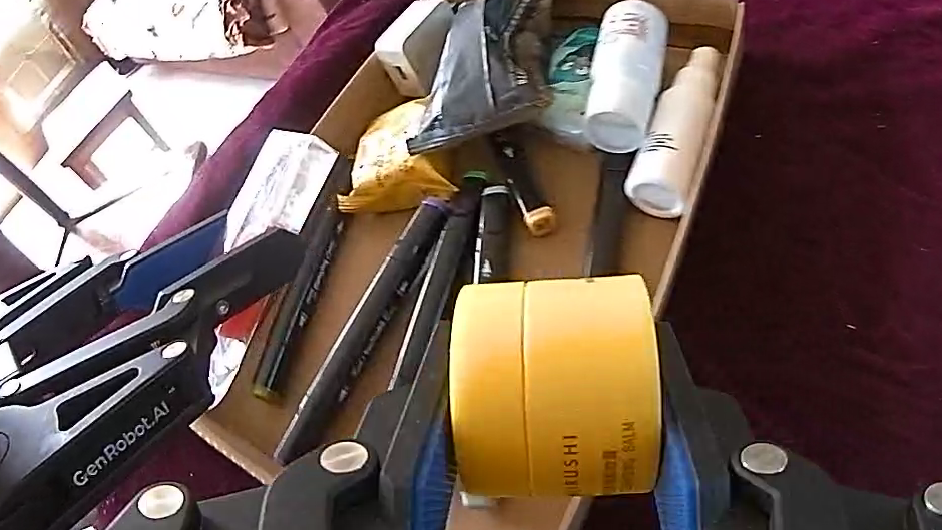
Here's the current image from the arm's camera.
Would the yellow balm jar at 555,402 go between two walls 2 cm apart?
Nope.

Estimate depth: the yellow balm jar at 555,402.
3.6 in.

